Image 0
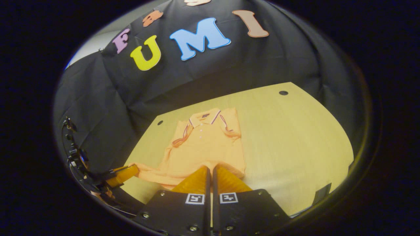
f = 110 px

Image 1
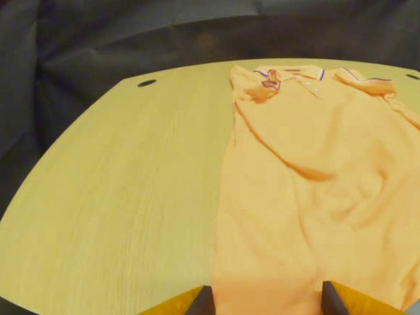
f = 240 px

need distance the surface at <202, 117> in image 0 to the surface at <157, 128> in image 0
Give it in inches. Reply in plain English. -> It's about 13.3 inches.
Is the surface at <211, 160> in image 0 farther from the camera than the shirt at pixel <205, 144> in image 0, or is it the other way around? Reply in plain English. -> The shirt at pixel <205, 144> in image 0 is deeper.
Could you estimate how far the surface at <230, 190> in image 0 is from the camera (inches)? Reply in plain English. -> 3.1 inches from the camera.
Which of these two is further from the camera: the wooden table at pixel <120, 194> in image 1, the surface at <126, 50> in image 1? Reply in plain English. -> The surface at <126, 50> in image 1 is deeper.
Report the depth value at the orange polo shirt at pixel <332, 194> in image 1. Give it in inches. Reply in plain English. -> I'd estimate 8.1 inches.
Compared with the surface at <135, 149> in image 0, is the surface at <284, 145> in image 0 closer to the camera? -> Yes
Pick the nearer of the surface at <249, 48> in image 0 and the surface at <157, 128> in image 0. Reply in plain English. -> The surface at <249, 48> in image 0 is the nearer one.
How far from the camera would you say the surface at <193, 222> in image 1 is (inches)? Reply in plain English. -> Estimated at 8.4 inches.
